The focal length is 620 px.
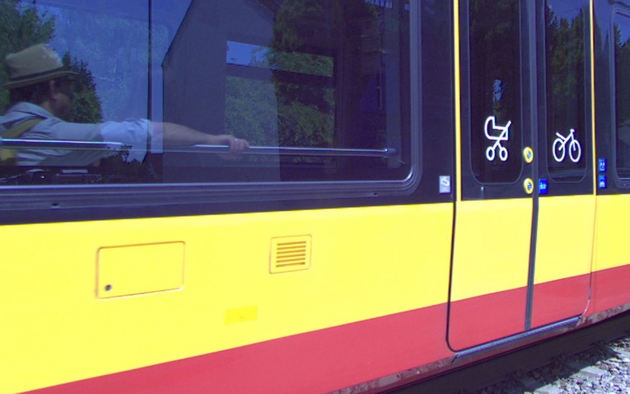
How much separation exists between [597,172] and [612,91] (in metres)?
0.56

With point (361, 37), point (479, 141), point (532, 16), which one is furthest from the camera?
point (532, 16)

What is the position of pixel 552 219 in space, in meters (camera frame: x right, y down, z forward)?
(1.46, 0.13, 3.85)

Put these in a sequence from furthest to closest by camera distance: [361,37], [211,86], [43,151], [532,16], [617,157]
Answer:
[617,157] → [532,16] → [361,37] → [211,86] → [43,151]

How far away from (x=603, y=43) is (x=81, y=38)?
14.2 feet

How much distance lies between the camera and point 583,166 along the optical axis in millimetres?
4036

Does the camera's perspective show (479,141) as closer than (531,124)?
Yes

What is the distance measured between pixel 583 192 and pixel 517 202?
2.41 ft

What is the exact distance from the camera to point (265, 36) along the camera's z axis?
173 inches

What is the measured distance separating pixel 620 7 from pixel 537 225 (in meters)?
1.83

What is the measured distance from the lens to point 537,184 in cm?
374

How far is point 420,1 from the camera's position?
3.03 meters

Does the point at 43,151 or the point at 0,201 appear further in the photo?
the point at 43,151

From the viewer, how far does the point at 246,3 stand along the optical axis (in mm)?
4361

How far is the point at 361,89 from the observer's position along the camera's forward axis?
2.94 meters

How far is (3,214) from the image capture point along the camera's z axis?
6.09 feet

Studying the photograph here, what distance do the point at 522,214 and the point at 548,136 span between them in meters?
0.51

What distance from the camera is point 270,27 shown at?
462 centimetres

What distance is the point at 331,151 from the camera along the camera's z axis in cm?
285

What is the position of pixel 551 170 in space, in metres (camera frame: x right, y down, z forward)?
(1.47, -0.16, 3.87)

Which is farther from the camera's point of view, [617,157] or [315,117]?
[617,157]

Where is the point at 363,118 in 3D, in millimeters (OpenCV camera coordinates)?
(231, -367, 2975)

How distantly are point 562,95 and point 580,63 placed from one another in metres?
0.23
